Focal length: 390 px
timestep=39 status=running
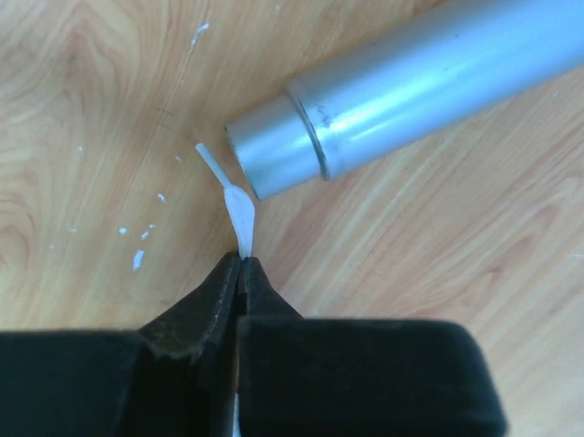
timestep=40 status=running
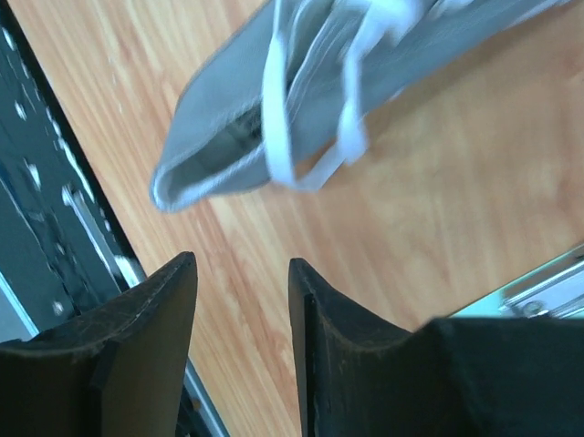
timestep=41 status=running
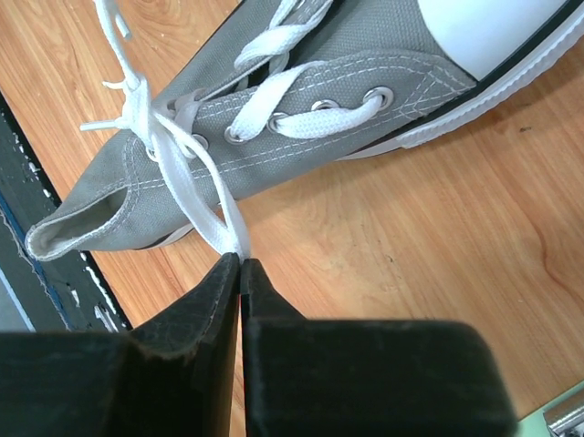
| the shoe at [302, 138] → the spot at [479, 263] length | 9.5 cm. |
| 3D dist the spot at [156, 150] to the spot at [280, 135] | 4.2 cm. |
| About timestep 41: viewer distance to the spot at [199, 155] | 13.1 cm. |
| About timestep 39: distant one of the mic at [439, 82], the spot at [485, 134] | The spot at [485, 134]. |
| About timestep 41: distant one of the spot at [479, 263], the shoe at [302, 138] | The spot at [479, 263]. |
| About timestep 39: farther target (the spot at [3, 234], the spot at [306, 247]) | The spot at [306, 247]. |
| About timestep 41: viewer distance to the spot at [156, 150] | 12.8 cm. |
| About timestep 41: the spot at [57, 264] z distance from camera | 30.4 cm. |
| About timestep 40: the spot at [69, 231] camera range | 26.7 cm. |
